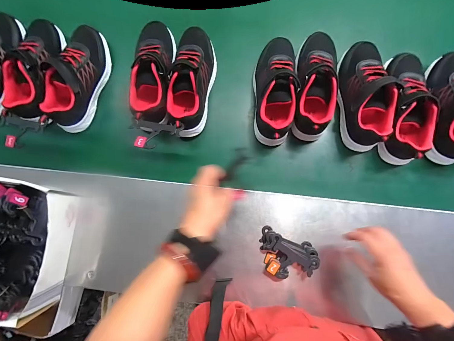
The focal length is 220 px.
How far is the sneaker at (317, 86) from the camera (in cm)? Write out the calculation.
Edge pixels: (321, 31), (311, 142)
Physical size across the line of sight: about 23.3 cm
Size in the image = sqrt((321 - 311)^2 + (142 - 31)^2) = 111 px
Depth = focal length * physical size / size in the image = 220 * 23.3 / 111 = 46.2 cm
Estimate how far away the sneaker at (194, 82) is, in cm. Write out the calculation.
Edge pixels: (202, 28), (180, 137)
Physical size across the line of sight: about 23.9 cm
Size in the image = sqrt((202 - 180)^2 + (137 - 28)^2) = 111 px
Depth = focal length * physical size / size in the image = 220 * 23.9 / 111 = 47.4 cm
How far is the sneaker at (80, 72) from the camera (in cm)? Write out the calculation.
Edge pixels: (92, 27), (55, 123)
Physical size across the line of sight: about 23.0 cm
Size in the image = sqrt((92 - 55)^2 + (123 - 27)^2) = 103 px
Depth = focal length * physical size / size in the image = 220 * 23.0 / 103 = 49.1 cm
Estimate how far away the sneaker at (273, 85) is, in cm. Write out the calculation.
Edge pixels: (276, 37), (276, 146)
Physical size across the line of sight: about 23.4 cm
Size in the image = 146 - 37 = 109 px
Depth = focal length * physical size / size in the image = 220 * 23.4 / 109 = 47.2 cm
